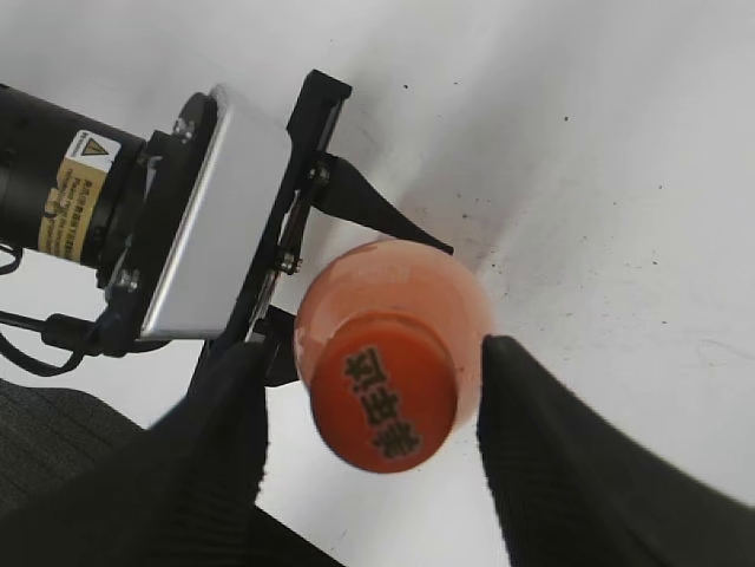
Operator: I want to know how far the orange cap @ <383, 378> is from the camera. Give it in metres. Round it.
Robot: 0.11 m
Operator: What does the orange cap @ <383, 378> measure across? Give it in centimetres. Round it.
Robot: 3 cm
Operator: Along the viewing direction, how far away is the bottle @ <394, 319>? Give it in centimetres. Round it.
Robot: 12 cm
